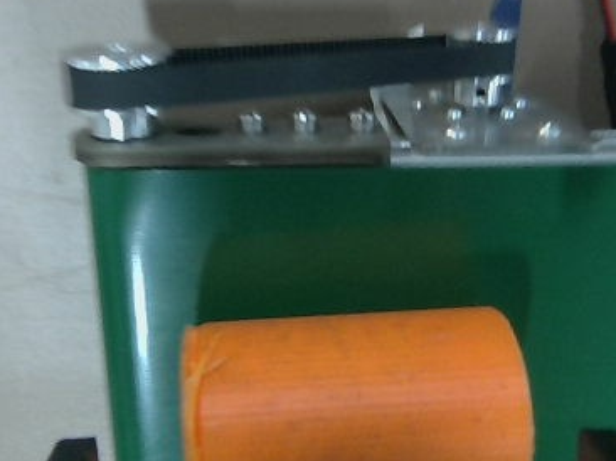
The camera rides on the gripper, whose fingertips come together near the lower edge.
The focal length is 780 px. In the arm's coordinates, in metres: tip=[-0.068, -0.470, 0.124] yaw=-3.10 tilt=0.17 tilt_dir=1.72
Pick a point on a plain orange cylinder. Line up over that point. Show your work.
Plain orange cylinder: at (361, 402)
Where the gripper would land: (320, 379)
Error right in the image ≈ 0.009 m
Error up in the image ≈ -0.004 m
Image right, in the arm's axes = (cos(yaw), sin(yaw)) = (cos(-3.10), sin(-3.10)) = (-0.999, -0.042)
Image up, in the arm's axes = (-sin(yaw), cos(yaw)) = (0.042, -0.999)
Move = error right × image right + error up × image up = 0.009 × (-0.999, -0.042) + (-0.004) × (0.042, -0.999) = (-0.009, 0.004) m
Goal = tip + move = (-0.068, -0.470) + (-0.009, 0.004) = (-0.077, -0.466) m
Distance to move = √((-0.009)² + 0.004²) = 0.010 m
Lined up before moving (within 0.02 m)? 0.010 < 0.02, so yes
